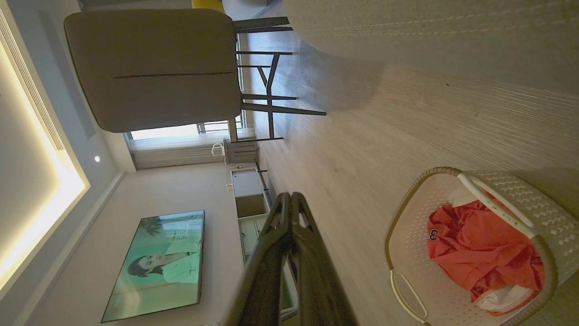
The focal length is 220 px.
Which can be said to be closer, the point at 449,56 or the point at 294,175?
the point at 449,56

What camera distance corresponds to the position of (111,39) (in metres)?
0.700

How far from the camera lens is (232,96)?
965mm

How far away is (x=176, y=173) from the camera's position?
12.001 ft

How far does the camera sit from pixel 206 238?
8.244 feet

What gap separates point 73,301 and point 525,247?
2961 millimetres

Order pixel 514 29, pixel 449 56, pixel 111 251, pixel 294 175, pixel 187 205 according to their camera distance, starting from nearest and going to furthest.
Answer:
pixel 514 29
pixel 449 56
pixel 294 175
pixel 111 251
pixel 187 205

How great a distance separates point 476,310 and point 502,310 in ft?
0.201

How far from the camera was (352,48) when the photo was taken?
0.292 meters

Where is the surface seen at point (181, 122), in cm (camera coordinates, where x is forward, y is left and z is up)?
(91.6, 44.4, 15.9)

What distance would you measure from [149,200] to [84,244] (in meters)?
0.840

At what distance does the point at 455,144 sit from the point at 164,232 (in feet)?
9.179

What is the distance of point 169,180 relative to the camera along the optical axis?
11.406ft

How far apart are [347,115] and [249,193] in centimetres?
188.9

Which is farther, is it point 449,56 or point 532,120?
point 532,120

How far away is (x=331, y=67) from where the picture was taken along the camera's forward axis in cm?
101.6

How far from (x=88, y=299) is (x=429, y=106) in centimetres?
288.4

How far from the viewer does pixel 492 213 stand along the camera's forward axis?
0.355 m

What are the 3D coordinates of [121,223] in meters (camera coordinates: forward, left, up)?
(2.695, 2.050, -0.771)

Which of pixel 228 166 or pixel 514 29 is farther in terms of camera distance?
pixel 228 166

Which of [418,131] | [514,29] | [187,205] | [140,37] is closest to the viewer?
[514,29]

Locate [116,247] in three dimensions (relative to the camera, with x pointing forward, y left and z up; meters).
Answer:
(2.404, 1.898, -0.950)

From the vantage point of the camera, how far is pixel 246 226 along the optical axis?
2.162m
